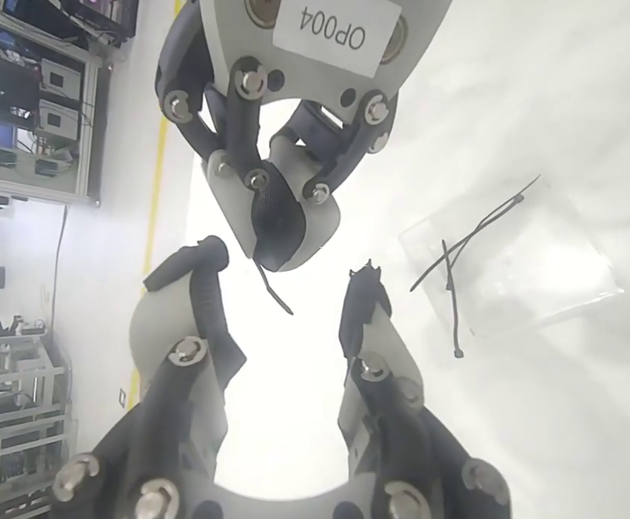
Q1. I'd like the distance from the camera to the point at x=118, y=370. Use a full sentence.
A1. The point at x=118, y=370 has a depth from the camera of 233.8 centimeters.

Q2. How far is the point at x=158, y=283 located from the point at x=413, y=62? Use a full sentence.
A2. Measured in 3D, the distance from the point at x=158, y=283 to the point at x=413, y=62 is 11.0 centimeters.

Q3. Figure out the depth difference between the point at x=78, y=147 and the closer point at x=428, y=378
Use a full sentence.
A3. Behind the point at x=428, y=378, at a greater camera distance, sits the point at x=78, y=147, by 237.4 centimeters.

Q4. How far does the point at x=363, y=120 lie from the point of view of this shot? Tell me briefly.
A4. The point at x=363, y=120 is at a depth of 11.6 centimeters.

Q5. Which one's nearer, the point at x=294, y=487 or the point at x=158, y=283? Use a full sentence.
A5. In this photo, of the point at x=294, y=487 and the point at x=158, y=283, the one closer to the camera is the point at x=158, y=283.

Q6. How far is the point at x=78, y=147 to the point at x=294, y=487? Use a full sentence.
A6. The vector from the point at x=78, y=147 to the point at x=294, y=487 has a length of 325.7 centimeters.

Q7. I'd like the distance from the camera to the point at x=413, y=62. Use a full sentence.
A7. The camera is separated from the point at x=413, y=62 by 11.4 centimeters.

